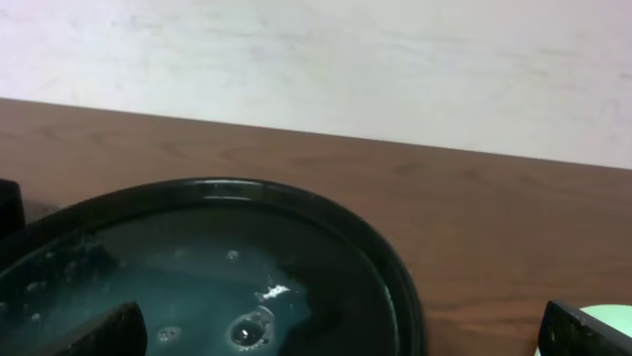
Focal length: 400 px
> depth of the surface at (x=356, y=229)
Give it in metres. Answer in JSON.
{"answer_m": 0.380}
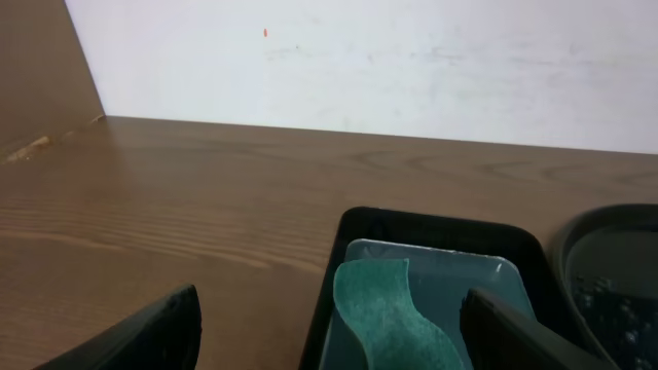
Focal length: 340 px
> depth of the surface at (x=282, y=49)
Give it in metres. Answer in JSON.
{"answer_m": 0.547}
